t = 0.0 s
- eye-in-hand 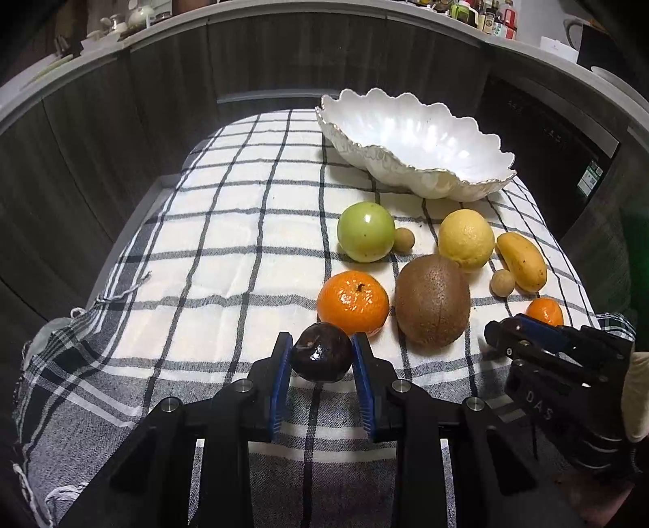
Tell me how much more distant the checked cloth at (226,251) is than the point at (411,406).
0.147 m
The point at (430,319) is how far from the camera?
0.143 m
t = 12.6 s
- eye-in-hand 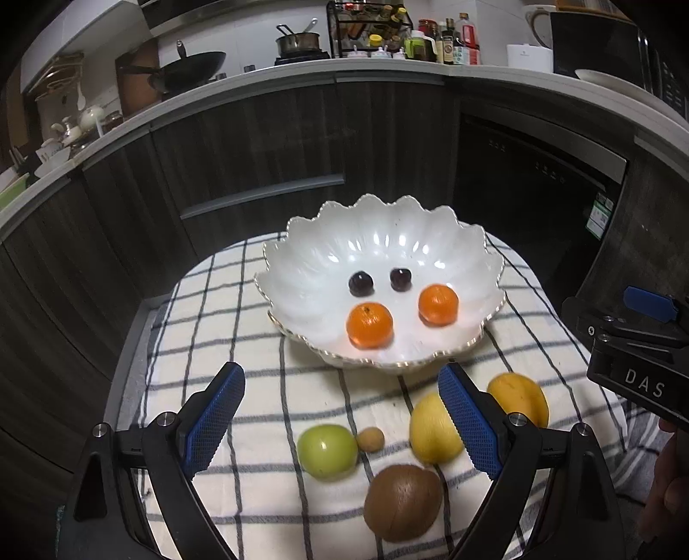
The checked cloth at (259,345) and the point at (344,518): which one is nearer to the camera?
the point at (344,518)
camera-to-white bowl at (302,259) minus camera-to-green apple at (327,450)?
0.185 m
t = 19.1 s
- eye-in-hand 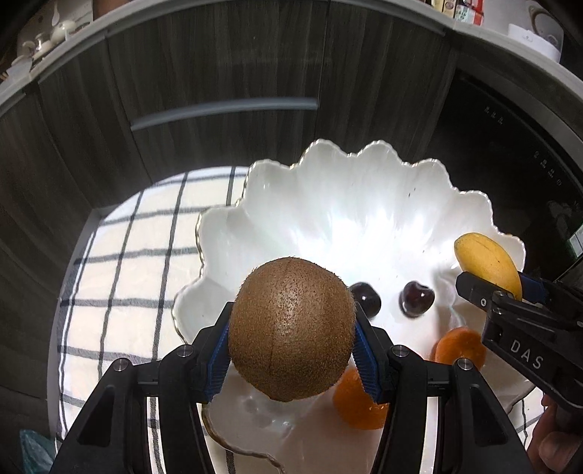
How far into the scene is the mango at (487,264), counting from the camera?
0.119 m
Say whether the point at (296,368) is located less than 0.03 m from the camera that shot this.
no
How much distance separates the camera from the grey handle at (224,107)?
0.571 m
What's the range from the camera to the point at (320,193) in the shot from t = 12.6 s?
0.842 m
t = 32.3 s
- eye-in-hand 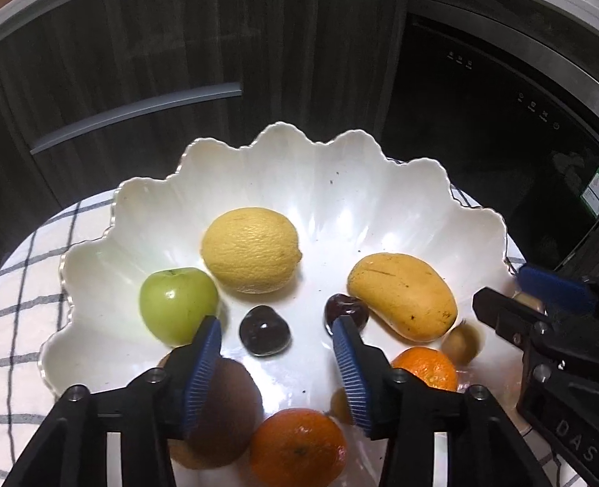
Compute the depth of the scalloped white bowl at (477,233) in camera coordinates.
0.172 m
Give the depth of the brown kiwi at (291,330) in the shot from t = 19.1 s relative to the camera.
0.076 m
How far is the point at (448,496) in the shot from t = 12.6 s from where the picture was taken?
0.162 m
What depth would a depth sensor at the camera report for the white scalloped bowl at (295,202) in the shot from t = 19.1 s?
0.198 m
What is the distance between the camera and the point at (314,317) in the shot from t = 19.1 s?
0.080 m
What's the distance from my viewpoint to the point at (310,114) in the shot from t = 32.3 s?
0.705 m
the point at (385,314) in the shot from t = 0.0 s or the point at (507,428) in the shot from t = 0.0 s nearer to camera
the point at (507,428) in the shot from t = 0.0 s
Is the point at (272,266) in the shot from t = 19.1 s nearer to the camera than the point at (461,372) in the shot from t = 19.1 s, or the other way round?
the point at (461,372) in the shot from t = 19.1 s
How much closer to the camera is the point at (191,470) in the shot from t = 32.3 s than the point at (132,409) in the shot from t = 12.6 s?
0.561 m
